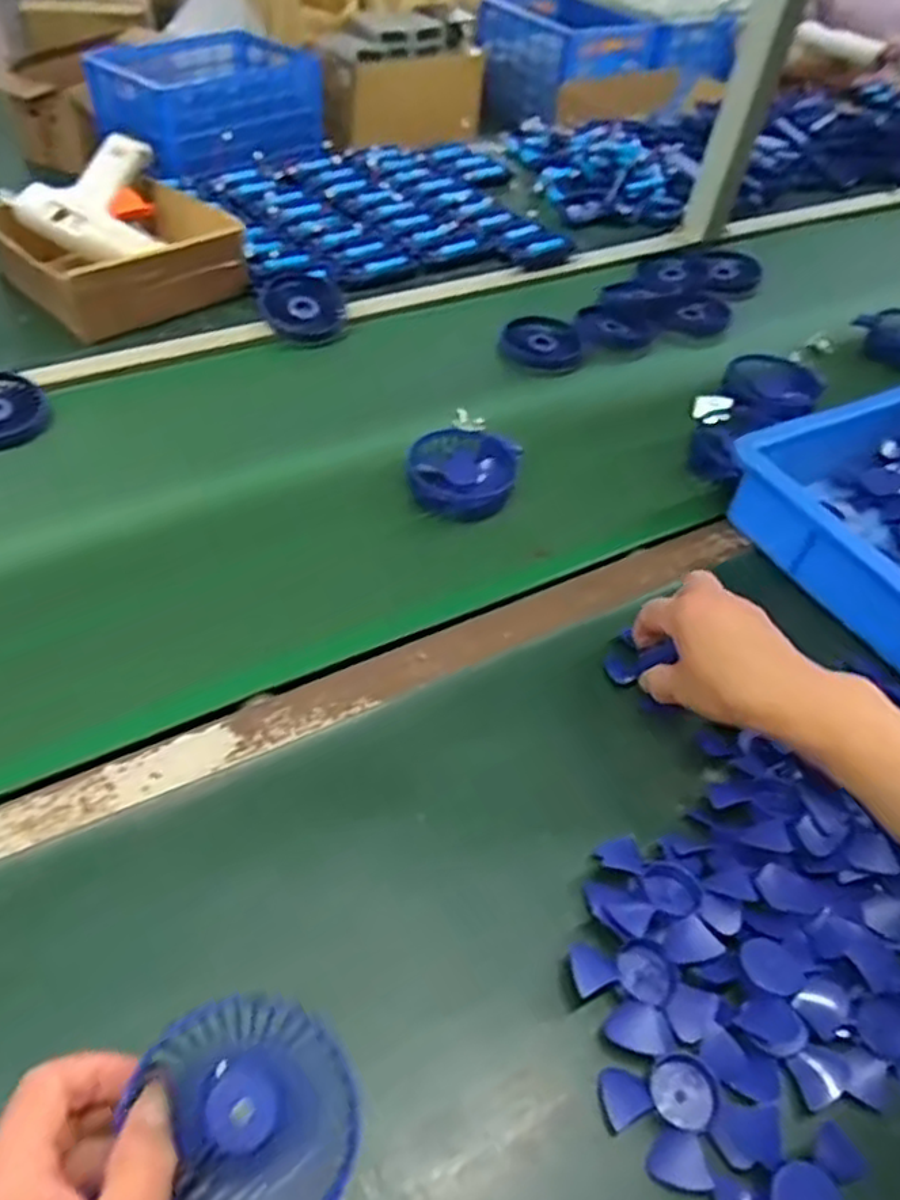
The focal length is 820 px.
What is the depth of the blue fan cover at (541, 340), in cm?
86.3
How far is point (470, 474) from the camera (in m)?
0.662
